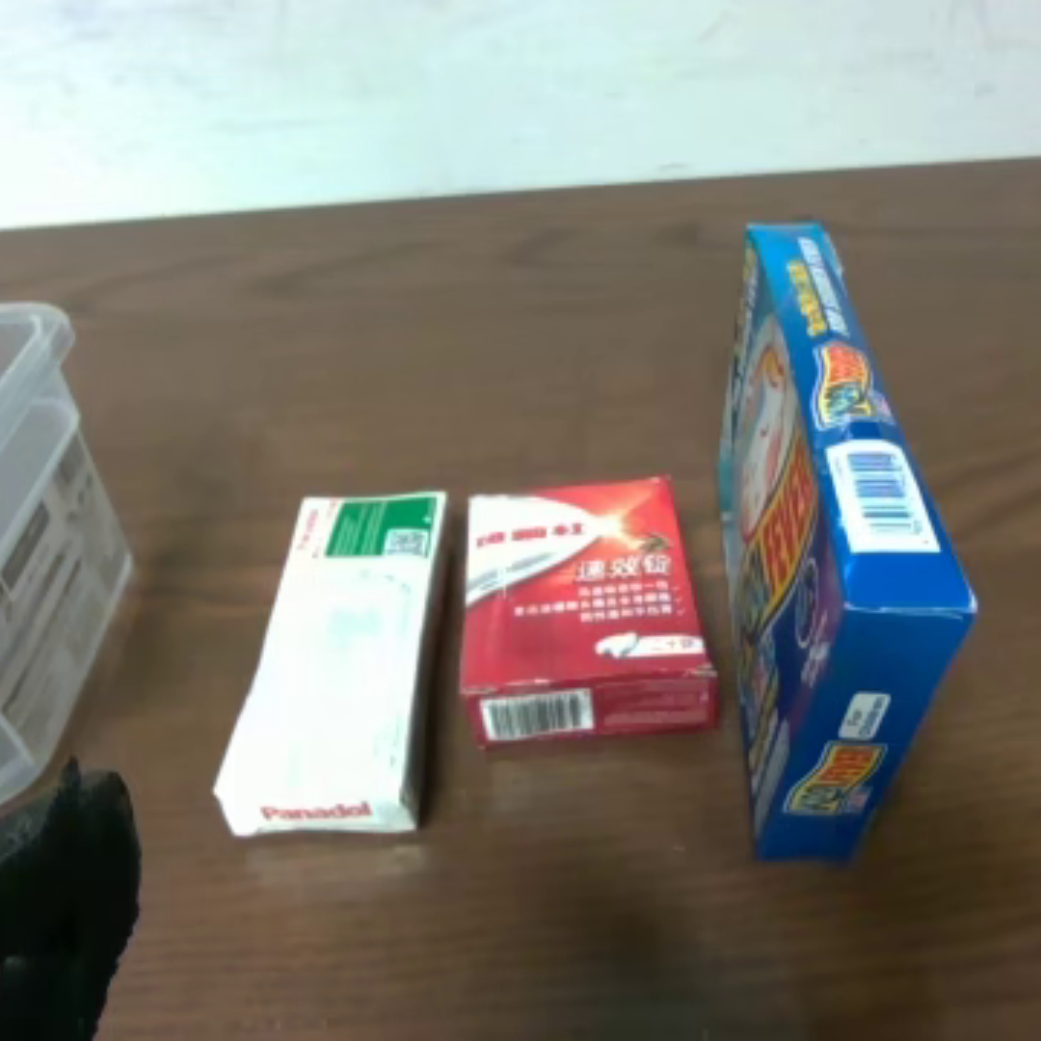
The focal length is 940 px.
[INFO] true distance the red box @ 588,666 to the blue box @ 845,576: 0.095 meters
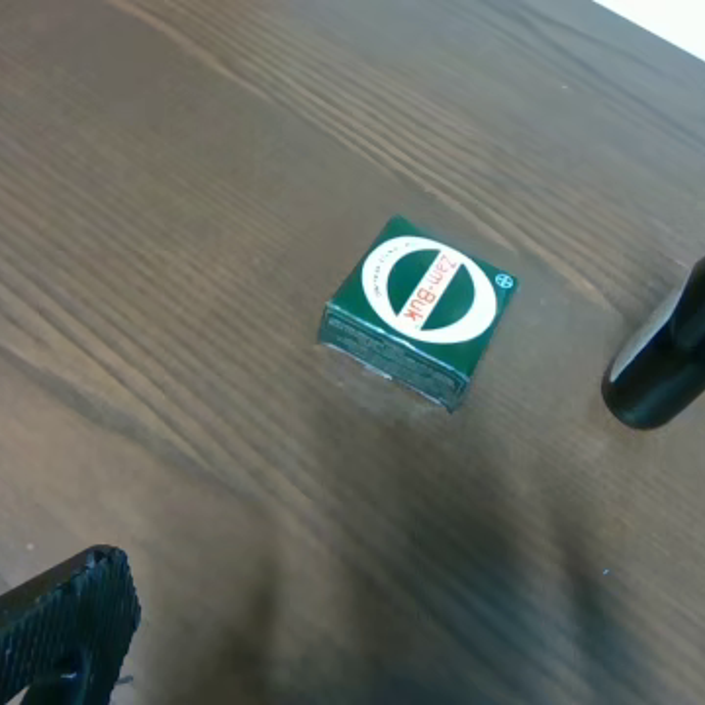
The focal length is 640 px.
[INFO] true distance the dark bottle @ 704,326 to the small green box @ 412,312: 0.109 meters
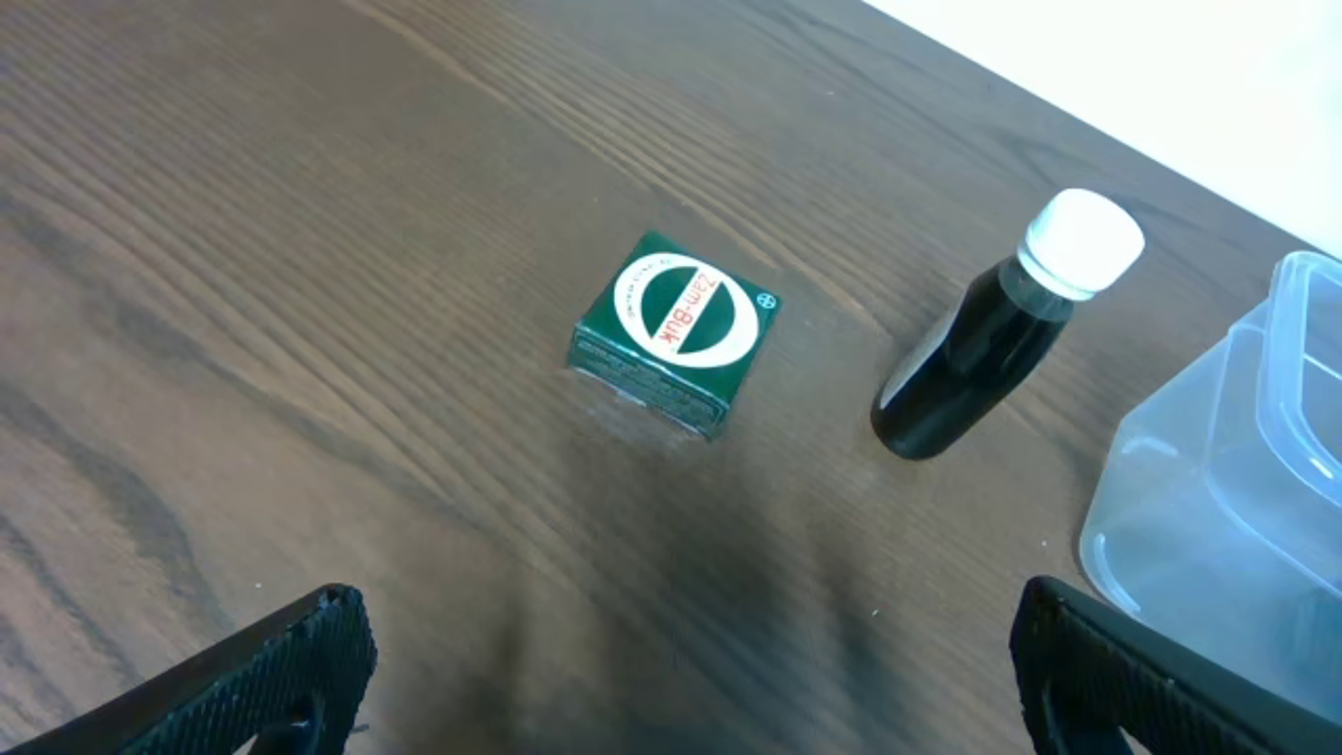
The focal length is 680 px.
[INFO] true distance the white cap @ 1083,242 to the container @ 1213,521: 0.102 meters
